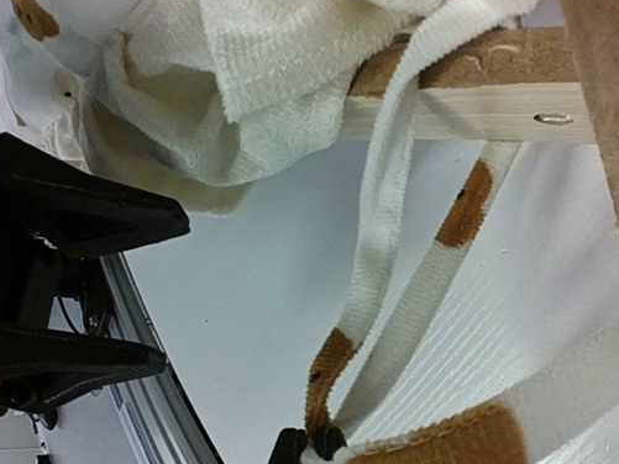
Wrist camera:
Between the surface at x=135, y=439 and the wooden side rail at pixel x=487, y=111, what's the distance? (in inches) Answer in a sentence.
The surface at x=135, y=439 and the wooden side rail at pixel x=487, y=111 are 17.3 in apart.

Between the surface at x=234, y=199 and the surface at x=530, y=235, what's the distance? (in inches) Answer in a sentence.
The surface at x=234, y=199 and the surface at x=530, y=235 are 5.2 in apart.

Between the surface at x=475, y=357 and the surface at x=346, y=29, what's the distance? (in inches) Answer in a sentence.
The surface at x=475, y=357 and the surface at x=346, y=29 are 6.5 in apart.

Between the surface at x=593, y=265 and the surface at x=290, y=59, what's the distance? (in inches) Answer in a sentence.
The surface at x=593, y=265 and the surface at x=290, y=59 are 6.0 in apart.

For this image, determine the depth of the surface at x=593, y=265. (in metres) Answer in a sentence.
Along the camera's viewing axis, the surface at x=593, y=265 is 0.155 m out.

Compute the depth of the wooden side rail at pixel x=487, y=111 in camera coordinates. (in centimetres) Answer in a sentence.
From the lens, the wooden side rail at pixel x=487, y=111 is about 9.2 cm away.

